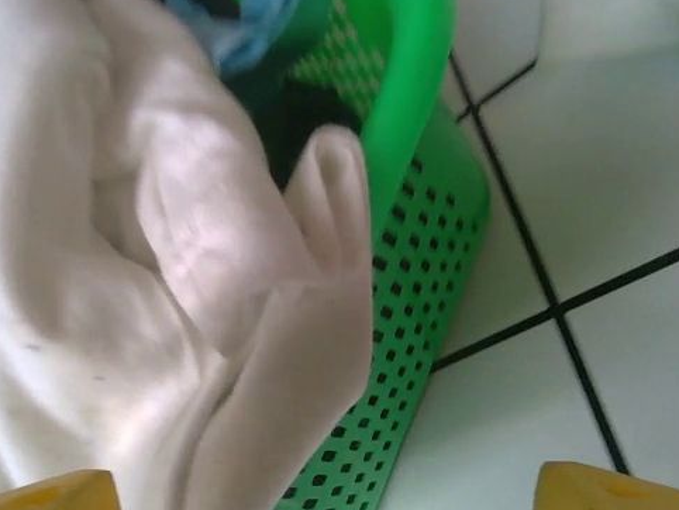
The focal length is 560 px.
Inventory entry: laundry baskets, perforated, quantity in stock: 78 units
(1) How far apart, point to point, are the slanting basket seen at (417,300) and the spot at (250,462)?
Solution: About 0.086 meters.
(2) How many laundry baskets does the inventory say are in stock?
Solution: 78 units
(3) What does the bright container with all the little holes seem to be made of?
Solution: It seems to be made of plastic.
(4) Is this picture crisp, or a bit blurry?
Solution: A bit blurry
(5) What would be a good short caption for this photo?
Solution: Laundry in a green basket
